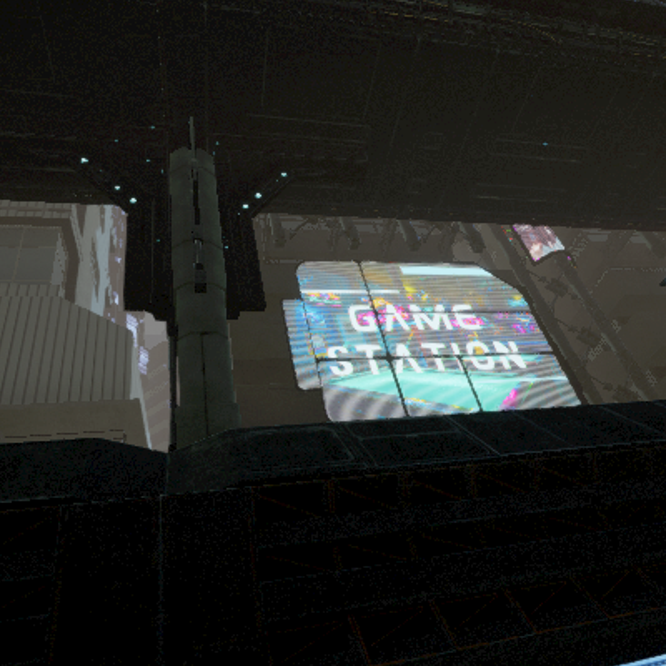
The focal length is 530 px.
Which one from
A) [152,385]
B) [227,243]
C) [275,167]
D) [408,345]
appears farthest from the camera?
[152,385]

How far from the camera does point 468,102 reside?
1249cm

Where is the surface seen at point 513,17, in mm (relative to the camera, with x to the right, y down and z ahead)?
(3818, -6569, 11698)

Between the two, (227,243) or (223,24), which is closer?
(227,243)

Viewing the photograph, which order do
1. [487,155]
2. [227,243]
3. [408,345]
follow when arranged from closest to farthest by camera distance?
1. [227,243]
2. [487,155]
3. [408,345]

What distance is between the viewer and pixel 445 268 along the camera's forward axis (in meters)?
21.5

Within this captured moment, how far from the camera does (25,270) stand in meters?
24.7

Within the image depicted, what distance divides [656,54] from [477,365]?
9668mm

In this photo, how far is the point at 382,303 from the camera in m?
19.4

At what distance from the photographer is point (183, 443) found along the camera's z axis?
6028 mm

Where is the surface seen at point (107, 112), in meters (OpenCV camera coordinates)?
(-4.49, -4.35, 11.24)

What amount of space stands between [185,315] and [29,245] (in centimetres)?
2231

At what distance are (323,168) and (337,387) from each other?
6.83 meters

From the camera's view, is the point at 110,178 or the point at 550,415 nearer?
the point at 550,415

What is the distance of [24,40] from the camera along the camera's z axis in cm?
1011

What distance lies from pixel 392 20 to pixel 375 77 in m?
1.07

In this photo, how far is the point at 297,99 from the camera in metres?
11.7

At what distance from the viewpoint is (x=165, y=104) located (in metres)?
11.4

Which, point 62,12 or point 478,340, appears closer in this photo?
point 62,12

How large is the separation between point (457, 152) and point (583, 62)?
3.22 m

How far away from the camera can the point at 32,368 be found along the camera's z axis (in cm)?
2052

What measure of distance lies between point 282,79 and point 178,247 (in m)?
5.14

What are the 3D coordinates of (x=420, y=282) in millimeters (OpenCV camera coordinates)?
(3391, -1878, 20645)
